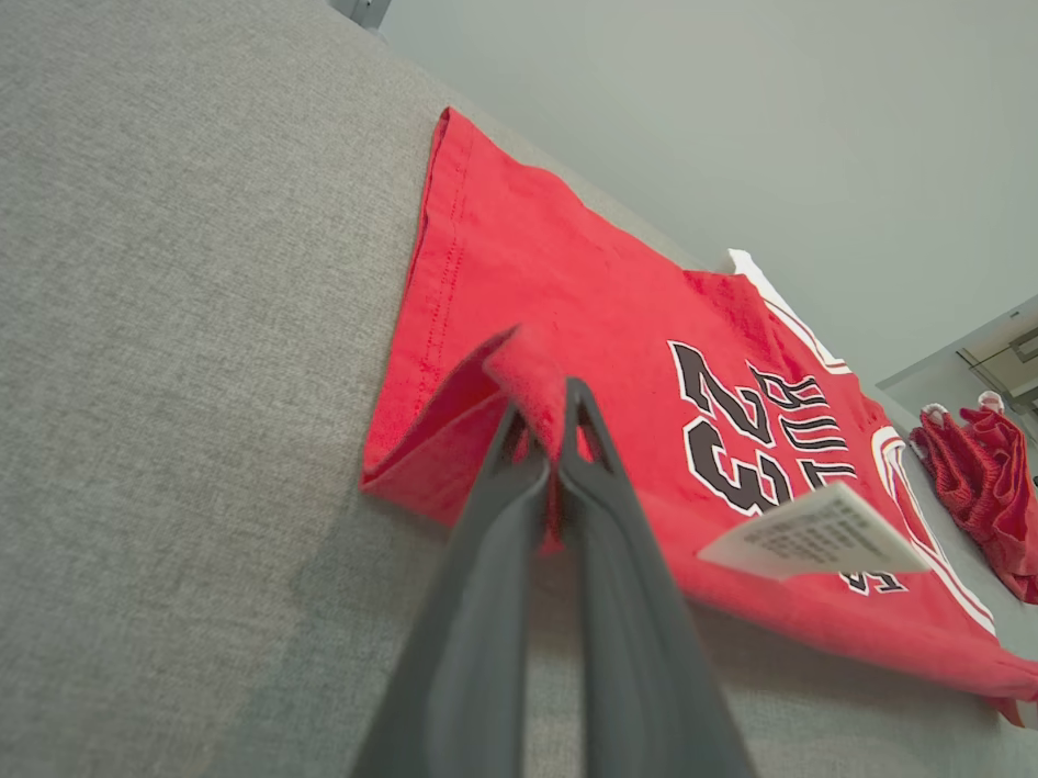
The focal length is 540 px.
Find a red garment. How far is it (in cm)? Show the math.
Pixel: (974, 455)
Opposite edges: (956, 522), (1033, 485)
Apparent size = √((1033 - 956)² + (522 - 485)²) = 85 px
True size ≈ 6.1 cm
Depth = focal length · true size / apparent size = 540 · 6.1 / 85 = 38.8 cm
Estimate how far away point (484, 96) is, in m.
0.608
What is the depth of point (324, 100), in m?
0.231
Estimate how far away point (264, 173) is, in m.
0.185
